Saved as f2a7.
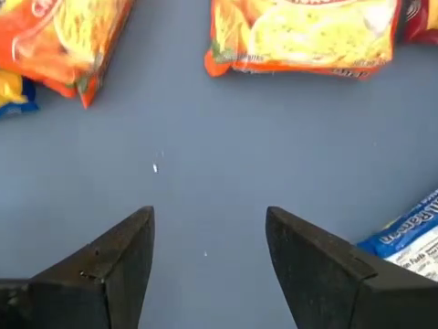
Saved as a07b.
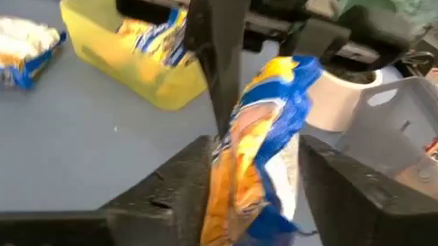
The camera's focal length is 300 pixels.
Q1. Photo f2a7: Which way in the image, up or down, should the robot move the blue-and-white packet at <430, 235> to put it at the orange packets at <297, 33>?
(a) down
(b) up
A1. (b)

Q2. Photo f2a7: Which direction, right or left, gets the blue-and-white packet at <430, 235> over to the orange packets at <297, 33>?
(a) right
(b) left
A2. (b)

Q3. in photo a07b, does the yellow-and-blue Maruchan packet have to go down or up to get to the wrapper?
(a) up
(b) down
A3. (a)

